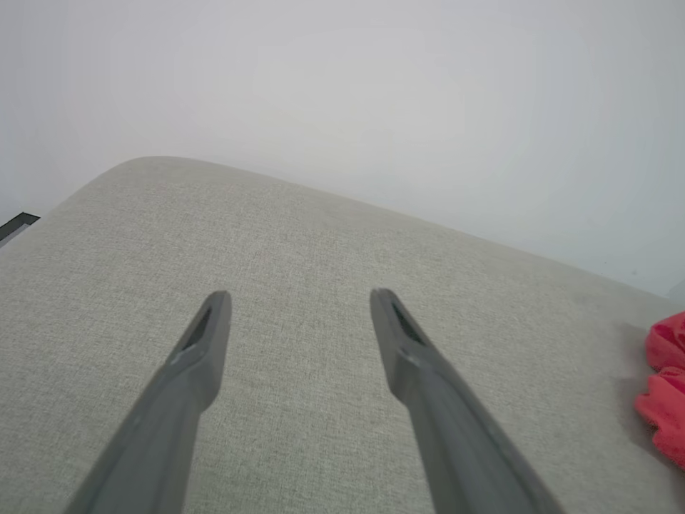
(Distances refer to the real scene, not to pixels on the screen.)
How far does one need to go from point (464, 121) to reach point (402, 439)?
492 millimetres

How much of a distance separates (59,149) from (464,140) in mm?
734

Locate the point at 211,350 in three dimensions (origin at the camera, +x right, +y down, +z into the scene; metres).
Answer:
(-0.031, 0.023, 0.081)

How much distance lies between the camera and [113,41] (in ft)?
1.58

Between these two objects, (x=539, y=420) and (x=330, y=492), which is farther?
(x=539, y=420)

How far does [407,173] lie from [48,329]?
0.54 m

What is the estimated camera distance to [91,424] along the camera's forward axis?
7.04 inches

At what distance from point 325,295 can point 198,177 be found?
9.38 inches

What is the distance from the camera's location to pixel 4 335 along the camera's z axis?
0.653 ft

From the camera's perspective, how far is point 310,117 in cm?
55.2

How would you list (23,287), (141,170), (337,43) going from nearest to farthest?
(23,287) → (141,170) → (337,43)

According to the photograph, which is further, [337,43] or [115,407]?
[337,43]

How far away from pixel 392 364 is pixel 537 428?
230 millimetres

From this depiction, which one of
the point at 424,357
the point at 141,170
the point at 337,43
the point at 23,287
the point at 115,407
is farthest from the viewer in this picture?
the point at 337,43

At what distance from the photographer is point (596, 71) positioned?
0.52 meters

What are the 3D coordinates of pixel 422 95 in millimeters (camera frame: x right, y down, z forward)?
(120, -245, 536)

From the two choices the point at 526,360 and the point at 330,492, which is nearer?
the point at 330,492

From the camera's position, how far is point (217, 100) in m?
0.54

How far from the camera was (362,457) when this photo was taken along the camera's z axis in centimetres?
21.0

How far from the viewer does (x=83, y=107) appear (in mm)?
543

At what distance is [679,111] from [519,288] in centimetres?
45.2

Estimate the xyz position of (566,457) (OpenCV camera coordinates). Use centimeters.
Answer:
(15.1, 13.5, 24.8)

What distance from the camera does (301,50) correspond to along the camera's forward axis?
1.622 feet
